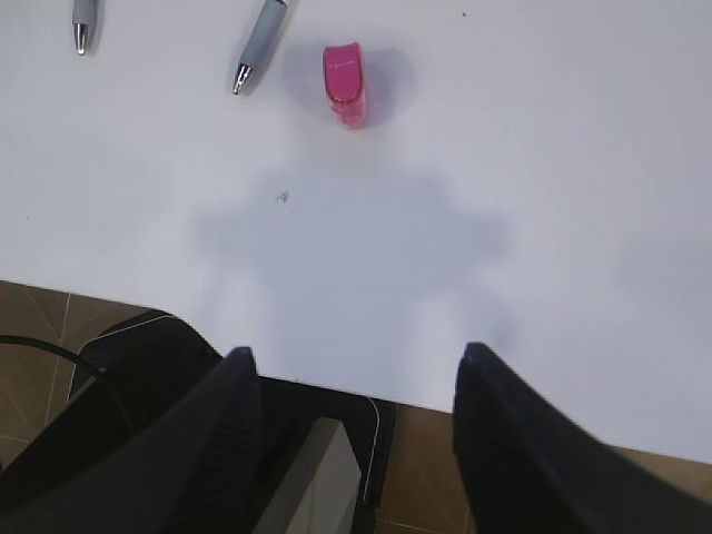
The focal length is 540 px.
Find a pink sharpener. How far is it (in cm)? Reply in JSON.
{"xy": [345, 78], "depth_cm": 26.3}
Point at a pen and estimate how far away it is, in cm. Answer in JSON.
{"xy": [253, 47], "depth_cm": 29.7}
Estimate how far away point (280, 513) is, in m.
0.60
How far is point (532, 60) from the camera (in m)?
0.29
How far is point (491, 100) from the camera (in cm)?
29.3
